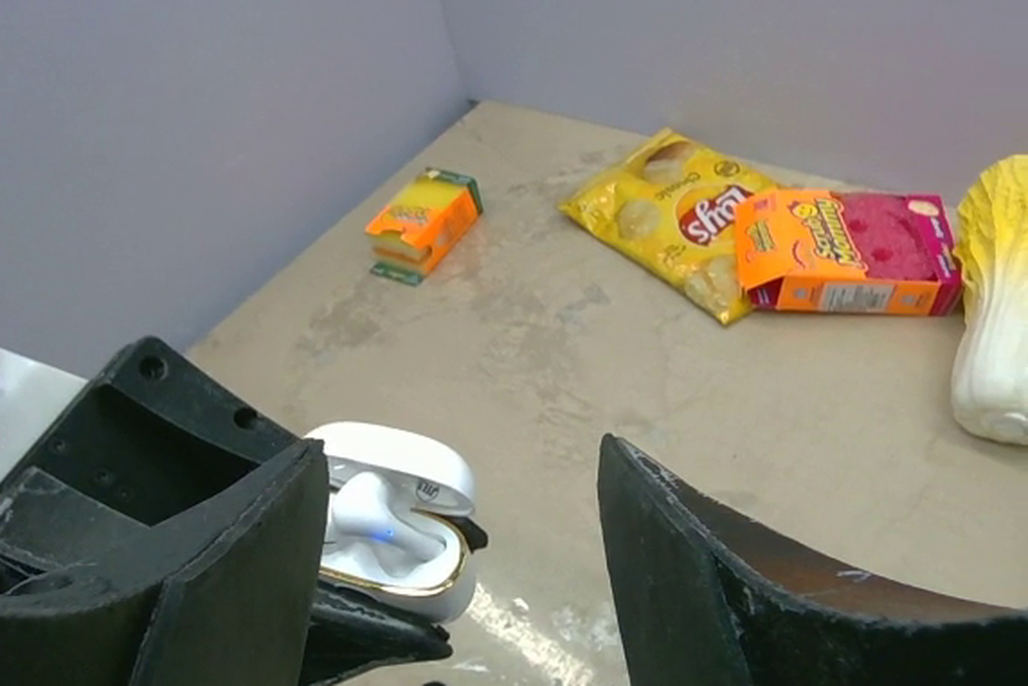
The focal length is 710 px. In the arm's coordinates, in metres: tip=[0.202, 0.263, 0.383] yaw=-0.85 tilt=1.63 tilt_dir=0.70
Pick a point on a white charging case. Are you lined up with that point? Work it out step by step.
White charging case: at (425, 472)
Spot straight below the gripper: below the picture
Offset right in the picture ≈ -0.014 m
Offset up in the picture ≈ 0.013 m
Picture right, in the arm's axes = (cos(yaw), sin(yaw)) = (cos(-0.85), sin(-0.85)) = (0.660, -0.751)
Picture up, in the arm's axes = (-sin(yaw), cos(yaw)) = (0.751, 0.660)
Move = offset right × picture right + offset up × picture up = -0.014 × (0.660, -0.751) + 0.013 × (0.751, 0.660) = (0.001, 0.019) m
New position = tip + move = (0.202, 0.263) + (0.001, 0.019) = (0.203, 0.282) m
Distance to move = √(0.001² + 0.019²) = 0.019 m
Lined up (within 0.02 m)? 0.019 < 0.02, so yes
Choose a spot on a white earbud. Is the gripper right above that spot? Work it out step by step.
White earbud: at (357, 510)
Spot straight below the gripper: below the picture
Offset right in the picture ≈ -0.033 m
Offset up in the picture ≈ 0.006 m
Picture right, in the arm's axes = (cos(yaw), sin(yaw)) = (cos(-0.85), sin(-0.85)) = (0.660, -0.751)
Picture up, in the arm's axes = (-sin(yaw), cos(yaw)) = (0.751, 0.660)
Move = offset right × picture right + offset up × picture up = -0.033 × (0.660, -0.751) + 0.006 × (0.751, 0.660) = (-0.017, 0.029) m
New position = tip + move = (0.202, 0.263) + (-0.017, 0.029) = (0.185, 0.292) m
Distance to move = √((-0.017)² + 0.029²) = 0.034 m
Lined up (within 0.02 m)? 0.034 ≥ 0.02, so no
